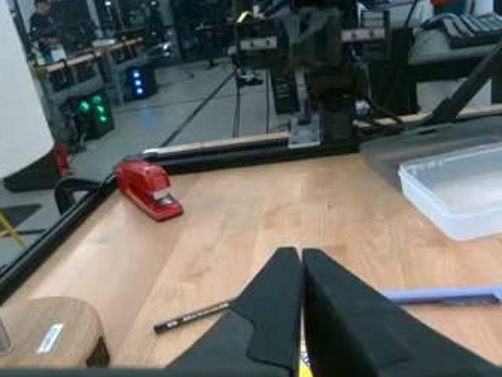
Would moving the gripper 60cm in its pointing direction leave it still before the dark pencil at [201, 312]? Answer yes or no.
No.
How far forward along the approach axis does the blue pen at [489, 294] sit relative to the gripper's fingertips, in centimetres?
Approx. 21.7cm.
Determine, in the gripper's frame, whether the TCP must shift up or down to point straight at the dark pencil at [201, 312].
Down.
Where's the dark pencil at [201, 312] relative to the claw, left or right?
Left.
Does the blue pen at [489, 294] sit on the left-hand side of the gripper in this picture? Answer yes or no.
No.
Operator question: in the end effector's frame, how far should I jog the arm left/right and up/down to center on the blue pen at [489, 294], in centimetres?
16.4cm right, 14.3cm down.
